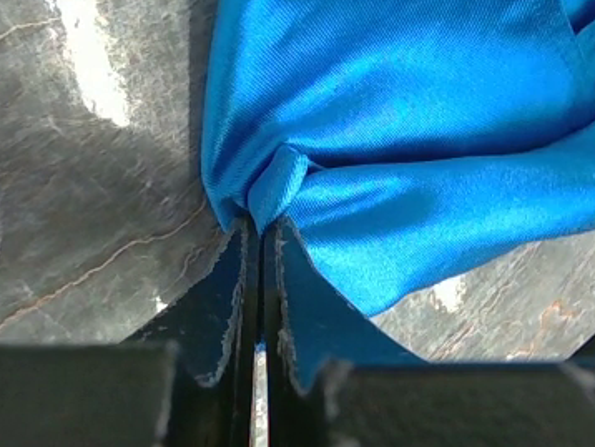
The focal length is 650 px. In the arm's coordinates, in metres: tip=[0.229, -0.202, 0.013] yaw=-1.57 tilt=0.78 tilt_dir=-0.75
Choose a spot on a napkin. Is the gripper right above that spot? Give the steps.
Napkin: at (427, 34)
Spot straight below the gripper: (247, 221)
Offset right in the picture: about 0.054 m
Offset up in the picture: about 0.039 m
Picture right, in the arm's axes = (cos(yaw), sin(yaw)) = (cos(-1.57), sin(-1.57)) = (0.001, -1.000)
Picture up, in the arm's axes = (-sin(yaw), cos(yaw)) = (1.000, 0.001)
Move = offset right * picture right + offset up * picture up = 0.054 * (0.001, -1.000) + 0.039 * (1.000, 0.001) = (0.039, -0.054) m
Target = tip + move = (0.229, -0.202) + (0.039, -0.054) = (0.268, -0.256) m
Length of the move = sqrt(0.039^2 + (-0.054)^2) = 0.067 m
Lined up (within 0.02 m)? 0.067 >= 0.02, so no
